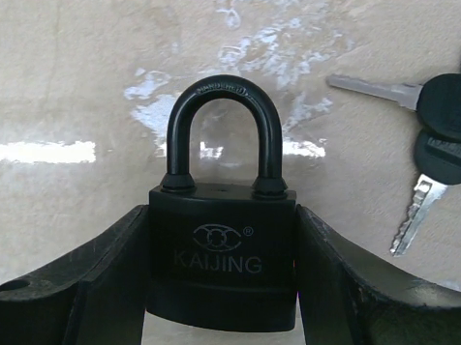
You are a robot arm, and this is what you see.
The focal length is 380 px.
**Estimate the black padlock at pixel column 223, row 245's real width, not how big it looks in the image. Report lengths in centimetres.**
4.9 cm

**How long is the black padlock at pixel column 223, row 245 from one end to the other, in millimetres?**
86 mm

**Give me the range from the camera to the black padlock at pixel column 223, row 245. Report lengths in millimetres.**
124 mm

